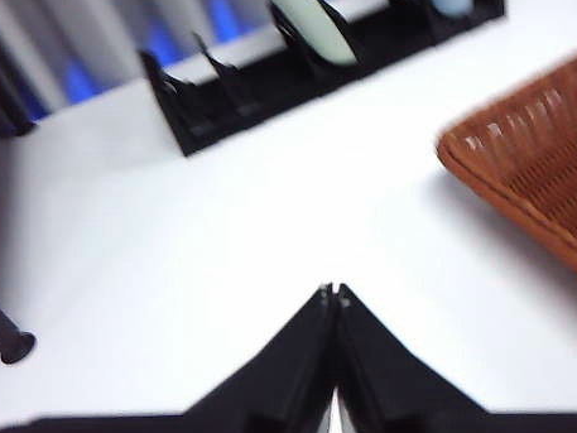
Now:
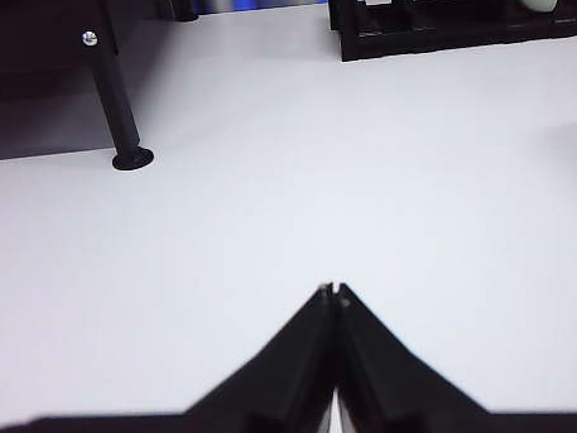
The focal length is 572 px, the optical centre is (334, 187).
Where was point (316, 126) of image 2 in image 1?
[173, 253]
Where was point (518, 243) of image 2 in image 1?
hidden
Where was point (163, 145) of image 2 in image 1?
[41, 322]
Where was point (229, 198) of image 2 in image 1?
[112, 367]
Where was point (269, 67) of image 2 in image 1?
[118, 182]
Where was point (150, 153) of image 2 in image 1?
[32, 336]
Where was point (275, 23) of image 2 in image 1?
[114, 115]
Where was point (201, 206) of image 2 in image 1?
[90, 383]
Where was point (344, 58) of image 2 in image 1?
[184, 152]
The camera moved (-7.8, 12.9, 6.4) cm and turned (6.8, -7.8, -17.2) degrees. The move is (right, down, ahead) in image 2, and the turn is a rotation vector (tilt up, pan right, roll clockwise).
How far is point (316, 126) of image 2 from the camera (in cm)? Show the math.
In image 1: (173, 253)
Lens distortion: small
Corrected for the turn = (173, 253) rotated by (-6.8, 7.8, 17.2) degrees = (230, 280)
Disparity in y = 280 - 126 = 154 px
Pixels from centre = 280 - 187 = 93 px
Depth = (focal length × move down - pixels from centre × move ahead) / disparity = (572 × 12.9 - 93 × 6.4) / 154 = (7378.8 - 595.2) / 154 = 6783.6 / 154 = 44.0 cm
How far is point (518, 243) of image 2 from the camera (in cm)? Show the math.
In image 1: hidden, so can't triangulate
Depth ≈ 30.9 cm
